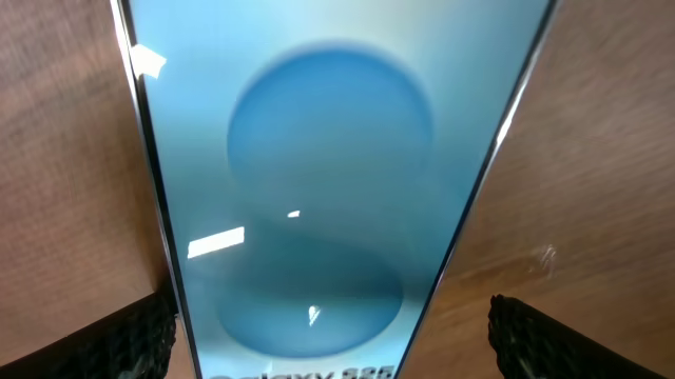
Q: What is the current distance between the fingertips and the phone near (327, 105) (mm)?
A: 60 millimetres
